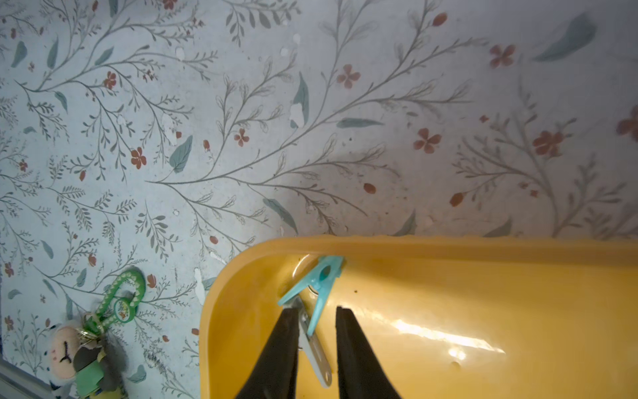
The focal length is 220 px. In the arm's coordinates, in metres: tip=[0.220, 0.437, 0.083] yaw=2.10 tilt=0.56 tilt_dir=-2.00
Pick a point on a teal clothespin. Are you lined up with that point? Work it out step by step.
Teal clothespin: pixel (319, 279)
Spot straight below the gripper: (346, 277)
Gap right in the picture ≈ -0.015 m
Gap up in the picture ≈ 0.001 m
Picture right, in the arm's axes = (cos(yaw), sin(yaw)) = (cos(2.10), sin(2.10)) = (-0.505, 0.863)
Picture up, in the arm's axes = (-sin(yaw), cos(yaw)) = (-0.863, -0.505)
Move = gap right × picture right + gap up × picture up = -0.015 × (-0.505, 0.863) + 0.001 × (-0.863, -0.505) = (0.007, -0.013) m
Goal = tip + move = (0.220, 0.437) + (0.007, -0.013) = (0.227, 0.424) m
Length of the move = √(0.007² + (-0.013)²) = 0.015 m
Lined up (within 0.02 m)? 0.015 < 0.02, so yes
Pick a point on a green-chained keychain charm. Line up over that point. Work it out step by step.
Green-chained keychain charm: pixel (121, 304)
Spot straight below the gripper: (346, 277)
Gap right in the picture ≈ -0.208 m
Gap up in the picture ≈ -0.047 m
Picture right, in the arm's axes = (cos(yaw), sin(yaw)) = (cos(2.10), sin(2.10)) = (-0.505, 0.863)
Picture up, in the arm's axes = (-sin(yaw), cos(yaw)) = (-0.863, -0.505)
Move = gap right × picture right + gap up × picture up = -0.208 × (-0.505, 0.863) + (-0.047) × (-0.863, -0.505) = (0.146, -0.156) m
Goal = tip + move = (0.220, 0.437) + (0.146, -0.156) = (0.366, 0.281) m
Length of the move = √(0.146² + (-0.156)²) = 0.214 m
Lined up before moving (within 0.02 m)? 0.214 ≥ 0.02, so no
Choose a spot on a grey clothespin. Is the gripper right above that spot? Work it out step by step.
Grey clothespin: pixel (315, 356)
Spot straight below the gripper: (346, 277)
Gap right in the picture ≈ -0.017 m
Gap up in the picture ≈ -0.048 m
Picture right, in the arm's axes = (cos(yaw), sin(yaw)) = (cos(2.10), sin(2.10)) = (-0.505, 0.863)
Picture up, in the arm's axes = (-sin(yaw), cos(yaw)) = (-0.863, -0.505)
Move = gap right × picture right + gap up × picture up = -0.017 × (-0.505, 0.863) + (-0.048) × (-0.863, -0.505) = (0.050, 0.010) m
Goal = tip + move = (0.220, 0.437) + (0.050, 0.010) = (0.270, 0.447) m
Length of the move = √(0.050² + 0.010²) = 0.051 m
Lined up (within 0.02 m)? 0.051 ≥ 0.02, so no
